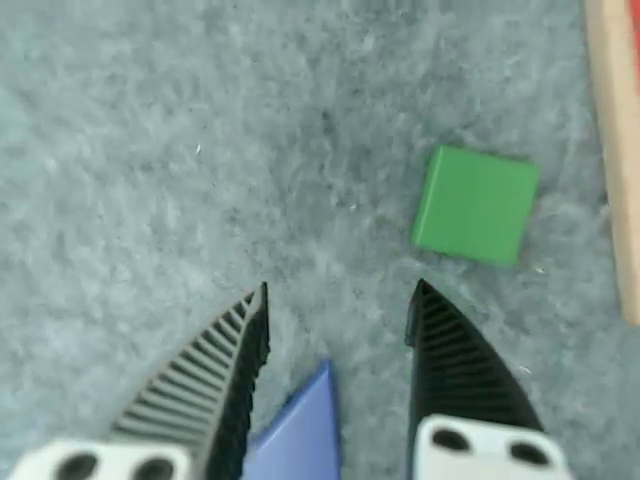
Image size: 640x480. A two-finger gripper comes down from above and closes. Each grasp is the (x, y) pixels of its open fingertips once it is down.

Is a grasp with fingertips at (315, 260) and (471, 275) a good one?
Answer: No

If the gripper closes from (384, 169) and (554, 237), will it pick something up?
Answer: Yes

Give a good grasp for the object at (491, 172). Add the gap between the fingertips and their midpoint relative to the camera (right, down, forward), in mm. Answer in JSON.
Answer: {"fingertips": [[388, 188], [550, 223]], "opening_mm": 58, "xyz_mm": [53, -12, 158]}

